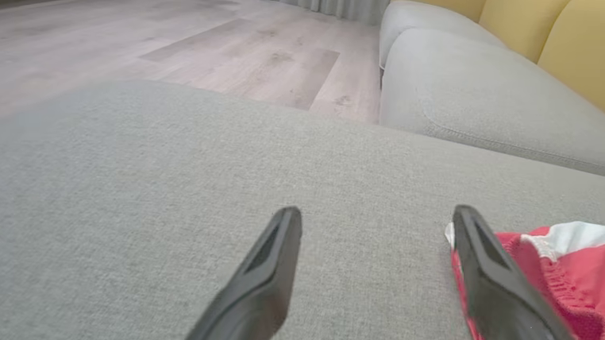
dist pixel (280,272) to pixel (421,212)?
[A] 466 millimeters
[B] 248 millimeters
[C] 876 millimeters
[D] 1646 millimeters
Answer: [B] 248 millimeters
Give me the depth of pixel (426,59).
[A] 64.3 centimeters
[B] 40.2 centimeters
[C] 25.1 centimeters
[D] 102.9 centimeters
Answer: [D] 102.9 centimeters
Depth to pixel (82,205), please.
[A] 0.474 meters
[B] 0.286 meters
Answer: [B] 0.286 meters
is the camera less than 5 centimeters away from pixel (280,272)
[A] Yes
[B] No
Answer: [B] No
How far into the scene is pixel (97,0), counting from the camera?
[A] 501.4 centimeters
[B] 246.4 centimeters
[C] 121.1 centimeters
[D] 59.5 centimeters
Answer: [B] 246.4 centimeters
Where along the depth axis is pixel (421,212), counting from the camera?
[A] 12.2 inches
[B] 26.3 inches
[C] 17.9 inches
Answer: [A] 12.2 inches
